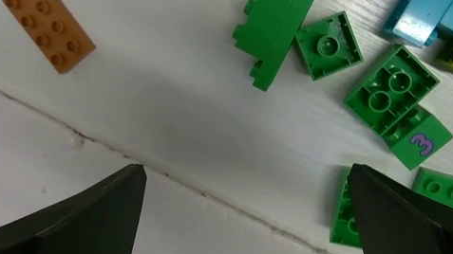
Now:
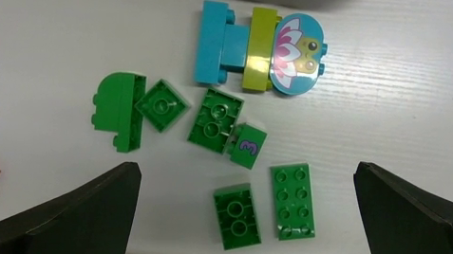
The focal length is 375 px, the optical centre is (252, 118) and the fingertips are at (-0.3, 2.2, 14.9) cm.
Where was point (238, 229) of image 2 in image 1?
[355, 225]
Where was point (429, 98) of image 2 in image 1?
out of view
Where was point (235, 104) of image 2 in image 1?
[425, 82]
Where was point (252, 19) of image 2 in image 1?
out of view
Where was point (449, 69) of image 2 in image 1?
out of view
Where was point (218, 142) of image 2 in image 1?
[378, 119]
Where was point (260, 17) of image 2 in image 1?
out of view
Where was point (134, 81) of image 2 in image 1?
[310, 1]
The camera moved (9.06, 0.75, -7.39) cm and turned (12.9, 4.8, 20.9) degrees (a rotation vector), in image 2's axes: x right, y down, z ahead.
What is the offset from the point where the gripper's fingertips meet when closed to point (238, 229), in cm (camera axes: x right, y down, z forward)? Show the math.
Match in image 1: (355, 225)
Lens distortion: small
With the camera's turn undone = (355, 225) rotated by (-12.9, -4.8, -20.9) degrees = (378, 276)
Parallax in x = 378 - 238 = 140 px
Pixels from centre = 378 - 252 = 126 px
Depth = (focal length * move right - pixels from centre * move ahead) / parallax = (375 * 9.06 - 126 * (-7.39)) / 140 = (3397.5 - (-931.14)) / 140 = 4328.64 / 140 = 30.9 cm
Right of the camera = (x - centre x) * depth / focal length = (238 - 252) * 30.9 / 375 = -1.2 cm
Down from the camera = (y - centre y) * depth / focal length = (229 - 118) * 30.9 / 375 = 9.1 cm
From the fingertips = (right, down, depth) - fingertips = (-1.2, 9.1, 30.9) - (-0.3, 2.2, 14.9) = (-0.9, 6.9, 16.0) cm
Is that point where the fingertips would close? no
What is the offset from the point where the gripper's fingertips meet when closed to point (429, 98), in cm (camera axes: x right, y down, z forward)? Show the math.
Match in image 1: out of view, so can't triangulate
Depth by eye ~ 31.9 cm
Right of the camera = (x - centre x) * depth / focal length = (429 - 252) * 31.9 / 375 = 15.1 cm
Down from the camera = (y - centre y) * depth / focal length = (98 - 118) * 31.9 / 375 = -1.7 cm
From the fingertips = (right, down, depth) - fingertips = (15.1, -1.7, 31.9) - (-0.3, 2.2, 14.9) = (15.4, -3.9, 17.0) cm
Is that point where the fingertips would close? no
